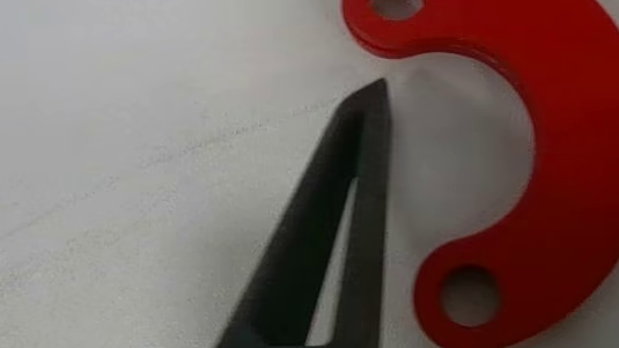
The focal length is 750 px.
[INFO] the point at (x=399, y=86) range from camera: 12 centimetres.
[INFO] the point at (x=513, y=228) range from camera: 11 centimetres.
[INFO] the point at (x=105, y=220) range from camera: 13 centimetres.
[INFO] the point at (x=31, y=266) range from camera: 14 centimetres.
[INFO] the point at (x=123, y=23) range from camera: 14 centimetres.
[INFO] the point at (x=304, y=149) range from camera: 13 centimetres.
